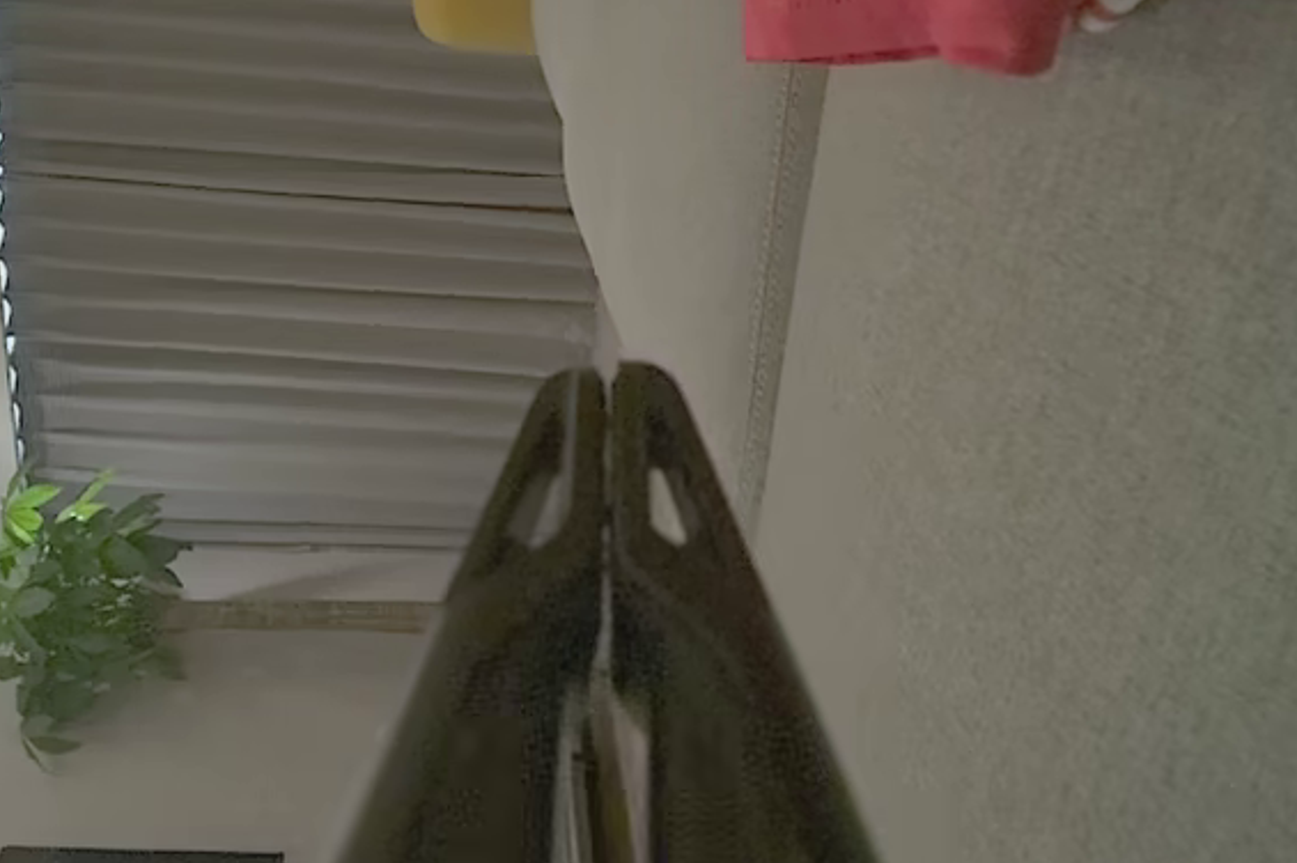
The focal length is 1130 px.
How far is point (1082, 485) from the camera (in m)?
0.198
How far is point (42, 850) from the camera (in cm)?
282.1
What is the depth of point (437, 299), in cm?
399.4
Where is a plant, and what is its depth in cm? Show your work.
Position in the image: (70, 572)
Endpoints: (58, 754), (72, 502)
Size in pixels = sqrt((72 - 58)^2 + (754 - 502)^2) = 252 px
Actual size ≈ 73.5 cm
Depth = focal length * actual size / size in pixels = 1130 * 73.5 / 252 = 329.6 cm
